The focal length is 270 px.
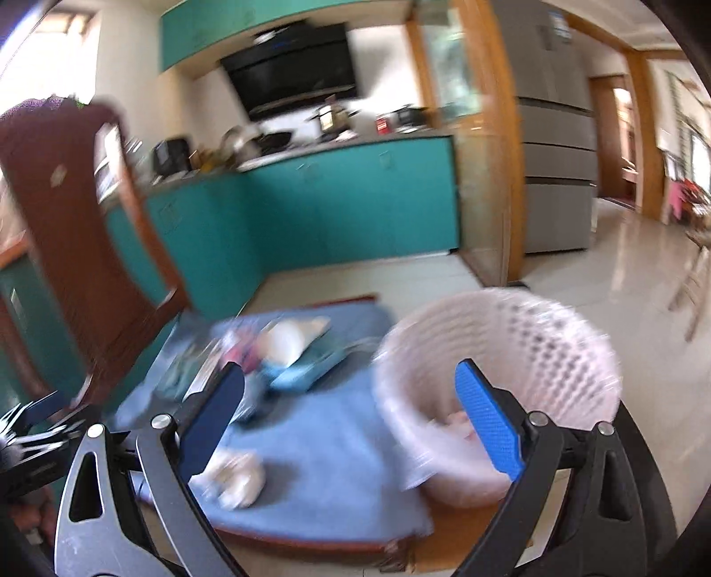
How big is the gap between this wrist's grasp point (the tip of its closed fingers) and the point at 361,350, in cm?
24.5

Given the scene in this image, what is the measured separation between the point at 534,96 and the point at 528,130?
238mm

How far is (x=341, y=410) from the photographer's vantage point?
28.5 centimetres

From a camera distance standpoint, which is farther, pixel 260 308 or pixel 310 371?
pixel 260 308

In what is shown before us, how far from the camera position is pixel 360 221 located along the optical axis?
158.7 centimetres

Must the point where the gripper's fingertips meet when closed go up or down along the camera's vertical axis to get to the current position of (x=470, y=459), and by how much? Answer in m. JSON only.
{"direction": "down", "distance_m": 0.090}

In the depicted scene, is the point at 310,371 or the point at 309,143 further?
the point at 309,143

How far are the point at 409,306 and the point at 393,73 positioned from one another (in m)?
1.680

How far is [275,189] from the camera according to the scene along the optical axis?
4.941ft

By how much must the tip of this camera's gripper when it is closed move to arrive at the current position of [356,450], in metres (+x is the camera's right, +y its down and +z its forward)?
(0.003, 0.123, 0.105)

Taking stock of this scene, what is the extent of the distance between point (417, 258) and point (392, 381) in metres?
1.520

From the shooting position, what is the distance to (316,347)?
0.346m

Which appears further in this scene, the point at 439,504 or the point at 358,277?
the point at 358,277

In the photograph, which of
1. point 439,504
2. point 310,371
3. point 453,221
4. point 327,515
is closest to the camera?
point 327,515

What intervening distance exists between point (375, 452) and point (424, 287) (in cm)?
121.6

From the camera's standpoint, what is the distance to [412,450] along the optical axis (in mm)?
189

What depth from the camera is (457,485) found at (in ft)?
0.634

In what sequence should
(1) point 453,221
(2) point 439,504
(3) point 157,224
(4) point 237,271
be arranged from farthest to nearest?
(1) point 453,221
(4) point 237,271
(3) point 157,224
(2) point 439,504

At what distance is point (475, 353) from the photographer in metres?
0.386

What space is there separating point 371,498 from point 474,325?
0.919 feet

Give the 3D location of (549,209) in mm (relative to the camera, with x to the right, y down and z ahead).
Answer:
(1197, -477, 1287)

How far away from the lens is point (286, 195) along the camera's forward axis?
152.3 cm

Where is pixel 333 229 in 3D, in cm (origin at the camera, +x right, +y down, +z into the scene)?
(-11.0, -35.0, 161.4)

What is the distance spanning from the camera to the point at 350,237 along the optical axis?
5.371ft

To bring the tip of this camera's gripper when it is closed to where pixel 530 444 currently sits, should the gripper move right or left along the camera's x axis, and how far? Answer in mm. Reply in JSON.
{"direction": "right", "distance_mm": 53}

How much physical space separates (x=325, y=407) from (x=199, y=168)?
1732mm

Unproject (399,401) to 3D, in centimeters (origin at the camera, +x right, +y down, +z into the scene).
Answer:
(4.1, 9.9, 22.3)
